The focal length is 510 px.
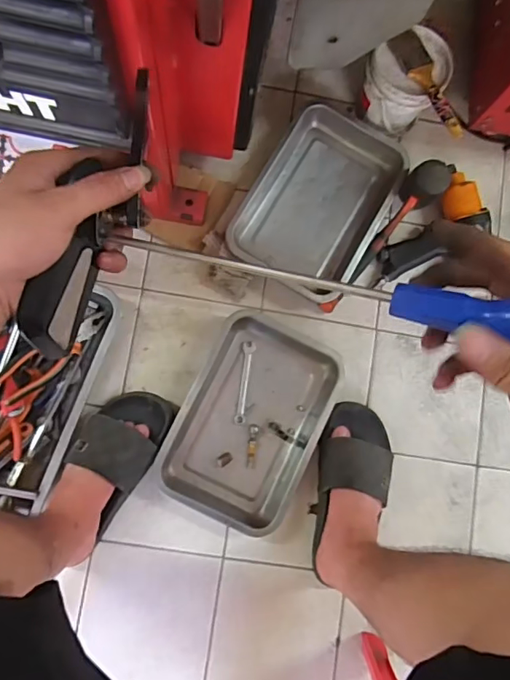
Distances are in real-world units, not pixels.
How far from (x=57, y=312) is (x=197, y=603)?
62.4cm

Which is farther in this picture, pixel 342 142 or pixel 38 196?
pixel 342 142

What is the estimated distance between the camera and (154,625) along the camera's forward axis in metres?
0.777

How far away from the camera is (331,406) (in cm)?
80.2

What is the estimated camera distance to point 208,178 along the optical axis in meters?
0.870

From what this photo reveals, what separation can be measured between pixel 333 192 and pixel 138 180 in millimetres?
630

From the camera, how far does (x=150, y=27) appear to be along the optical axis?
1.544 ft

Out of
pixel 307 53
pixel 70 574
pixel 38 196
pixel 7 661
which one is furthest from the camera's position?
pixel 70 574

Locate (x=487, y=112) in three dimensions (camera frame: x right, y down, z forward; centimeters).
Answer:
(38.4, -37.7, 83.6)

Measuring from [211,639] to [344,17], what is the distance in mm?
898

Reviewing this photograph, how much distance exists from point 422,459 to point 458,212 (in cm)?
42.7

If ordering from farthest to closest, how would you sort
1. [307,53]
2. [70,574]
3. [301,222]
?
[301,222] > [70,574] > [307,53]

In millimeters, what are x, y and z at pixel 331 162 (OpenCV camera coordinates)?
(136, -316, 901)

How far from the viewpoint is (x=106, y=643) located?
770 millimetres

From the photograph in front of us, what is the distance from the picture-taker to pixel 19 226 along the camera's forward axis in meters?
0.282

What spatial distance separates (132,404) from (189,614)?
0.336 meters

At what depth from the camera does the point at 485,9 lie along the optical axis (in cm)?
86.7

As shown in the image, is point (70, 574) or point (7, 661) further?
point (70, 574)

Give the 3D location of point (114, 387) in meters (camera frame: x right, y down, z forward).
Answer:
(-0.225, 0.076, 0.808)

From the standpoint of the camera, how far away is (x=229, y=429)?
82.7cm

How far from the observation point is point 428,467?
84.9 cm

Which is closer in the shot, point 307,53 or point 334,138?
point 307,53

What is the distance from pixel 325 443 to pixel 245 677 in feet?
1.258
